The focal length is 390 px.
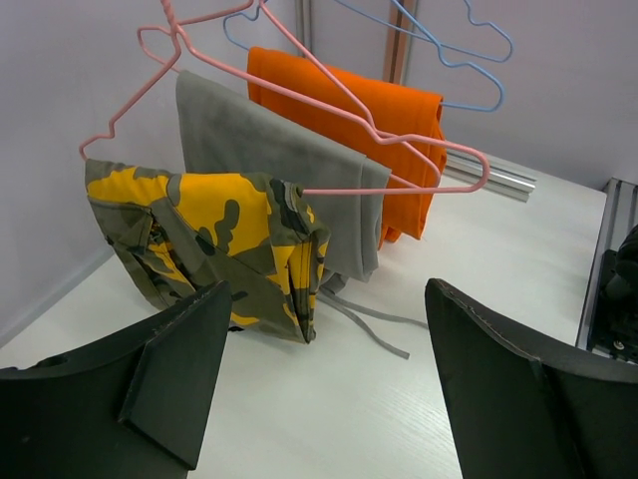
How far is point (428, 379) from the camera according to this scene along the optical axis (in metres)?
0.524

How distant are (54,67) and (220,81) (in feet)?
1.053

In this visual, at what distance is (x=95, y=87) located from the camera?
554 mm

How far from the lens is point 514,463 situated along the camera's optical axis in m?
0.078

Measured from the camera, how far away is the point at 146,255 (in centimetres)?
42.5

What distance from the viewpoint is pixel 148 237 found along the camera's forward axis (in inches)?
15.70

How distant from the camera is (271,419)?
0.492m

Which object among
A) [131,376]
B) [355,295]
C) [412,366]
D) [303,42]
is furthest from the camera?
[303,42]

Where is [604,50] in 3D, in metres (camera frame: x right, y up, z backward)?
(0.469, 0.317, -0.644)

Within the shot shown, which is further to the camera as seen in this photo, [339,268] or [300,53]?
[300,53]

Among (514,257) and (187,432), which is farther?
(514,257)

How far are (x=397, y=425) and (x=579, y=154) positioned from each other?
2.154 feet

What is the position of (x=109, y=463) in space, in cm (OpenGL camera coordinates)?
(-4.0, -4.2, -7.2)

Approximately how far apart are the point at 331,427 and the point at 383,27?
2.519 ft

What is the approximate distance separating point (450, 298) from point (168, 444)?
3.41 inches

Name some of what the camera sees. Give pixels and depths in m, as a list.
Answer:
- hanging camouflage trousers (214,240): 0.382 m

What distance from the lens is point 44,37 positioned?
0.474 m

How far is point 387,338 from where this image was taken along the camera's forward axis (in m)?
0.563
